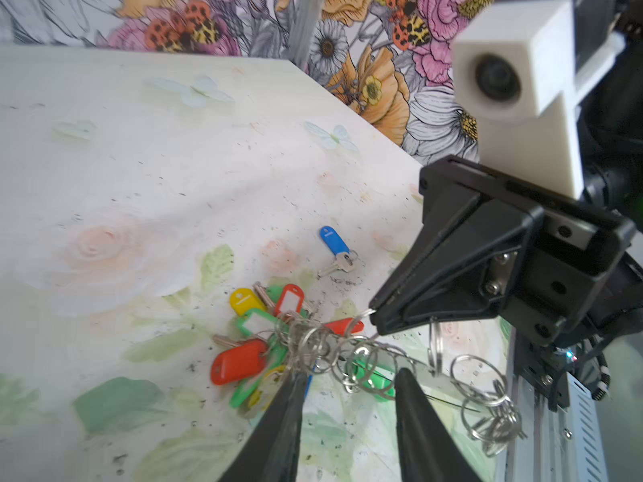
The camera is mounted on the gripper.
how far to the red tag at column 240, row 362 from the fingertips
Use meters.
Around 0.142 m.
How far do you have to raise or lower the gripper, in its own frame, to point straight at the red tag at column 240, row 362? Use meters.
Down by 0.085 m.
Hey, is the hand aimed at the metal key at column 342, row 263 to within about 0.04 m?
No.
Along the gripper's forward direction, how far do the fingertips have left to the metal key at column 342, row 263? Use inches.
Around 8.6 in.
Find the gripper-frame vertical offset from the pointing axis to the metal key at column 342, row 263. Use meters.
Down by 0.093 m.
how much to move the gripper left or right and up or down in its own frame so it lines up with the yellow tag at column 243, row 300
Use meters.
Left by 0.095 m and down by 0.076 m.
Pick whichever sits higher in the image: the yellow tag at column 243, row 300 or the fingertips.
The yellow tag at column 243, row 300.
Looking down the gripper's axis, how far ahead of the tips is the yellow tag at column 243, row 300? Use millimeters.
Around 135 mm.
